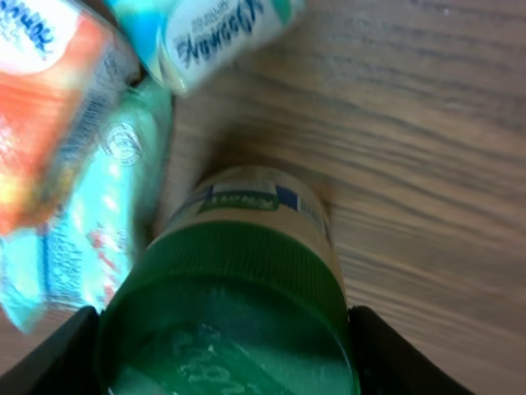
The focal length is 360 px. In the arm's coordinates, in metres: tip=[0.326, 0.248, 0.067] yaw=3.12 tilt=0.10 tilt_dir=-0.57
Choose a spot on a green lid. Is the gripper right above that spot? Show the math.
Green lid: at (224, 318)
Spot straight below the gripper: (236, 326)
Error right in the image ≈ 0.000 m
Error up in the image ≈ 0.016 m
Image right, in the arm's axes = (cos(yaw), sin(yaw)) = (cos(3.12), sin(3.12)) = (-1.000, 0.022)
Image up, in the arm's axes = (-sin(yaw), cos(yaw)) = (-0.022, -1.000)
Move = error right × image right + error up × image up = 0.000 × (-1.000, 0.022) + 0.016 × (-0.022, -1.000) = (0.000, -0.016) m
Target = tip + move = (0.326, 0.248) + (0.000, -0.016) = (0.326, 0.232) m
Length of the move = √(0.000² + (-0.016)²) = 0.016 m
Lined up (within 0.02 m)? 0.016 < 0.02, so yes
